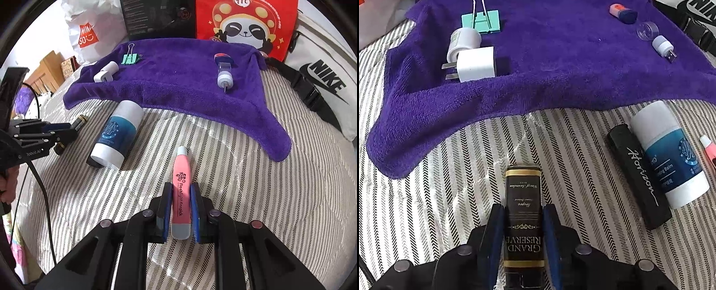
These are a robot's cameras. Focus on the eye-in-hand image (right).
is the small USB light located at (664, 47) further away than 0.46 m from cam
No.
How far apart, point to point, are the mint binder clip located at (480, 20) and the small USB light located at (664, 47)? A rough figure will do.
0.22 m.
Let me know the depth of the mint binder clip located at (480, 20). A rough figure will do.
0.19 m.
What's the z-distance of the striped bed cover located at (424, 210) from the camera? A rough figure will do.
0.12 m.
Compute the depth of the surface at (693, 173) in camera coordinates. A rough figure will do.
0.11 m.
Could you check if the surface at (525, 148) is closer to the camera than 0.06 m?
No.
